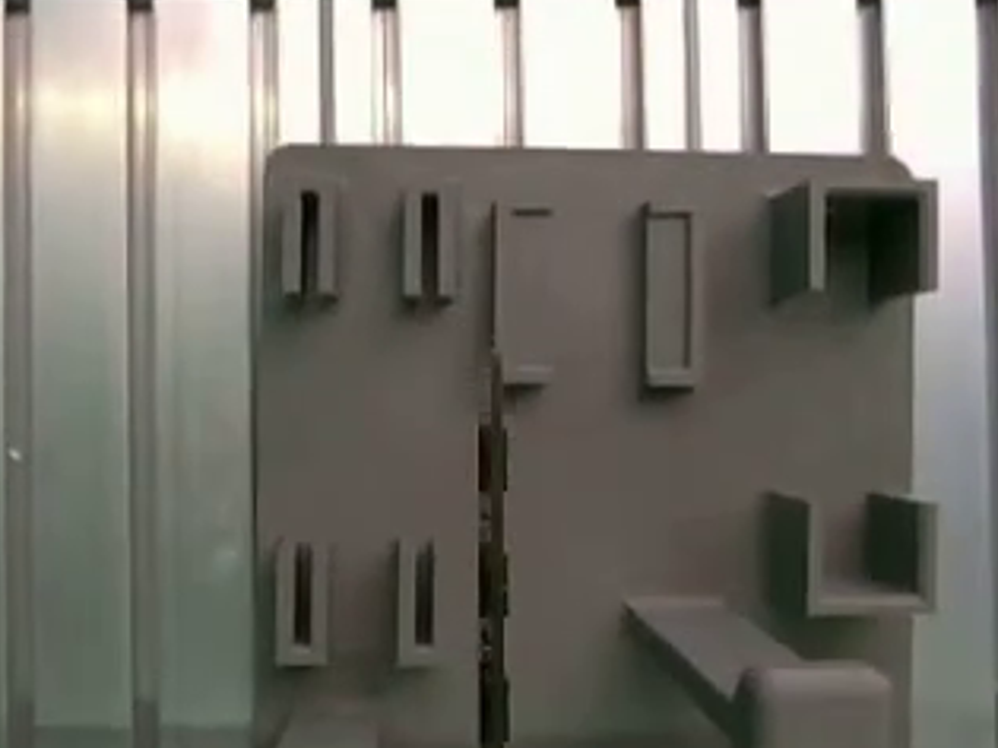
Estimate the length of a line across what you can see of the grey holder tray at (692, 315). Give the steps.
Physical size: about 20.0 cm
Edge pixels: (259, 495), (931, 503)
Size in pixels = sqrt((931 - 259)^2 + (503 - 495)^2) = 672 px
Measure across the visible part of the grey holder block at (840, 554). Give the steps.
Physical size: about 5.2 cm
Edge pixels: (765, 554), (933, 554)
Size in pixels = 933 - 765 = 168 px
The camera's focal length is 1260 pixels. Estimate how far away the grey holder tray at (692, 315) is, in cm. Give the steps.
Depth = focal length * physical size / size in pixels = 1260 * 20.0 / 672 = 37.5 cm
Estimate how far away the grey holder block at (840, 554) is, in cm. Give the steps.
Depth = focal length * physical size / size in pixels = 1260 * 5.2 / 168 = 39.0 cm
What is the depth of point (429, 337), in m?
0.396
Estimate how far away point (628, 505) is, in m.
0.395
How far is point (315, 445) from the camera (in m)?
0.395
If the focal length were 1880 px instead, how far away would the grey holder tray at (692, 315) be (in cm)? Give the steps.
Depth = focal length * physical size / size in pixels = 1880 * 20.0 / 672 = 56.0 cm
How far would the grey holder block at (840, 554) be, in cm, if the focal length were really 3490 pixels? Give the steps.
Depth = focal length * physical size / size in pixels = 3490 * 5.2 / 168 = 108.0 cm
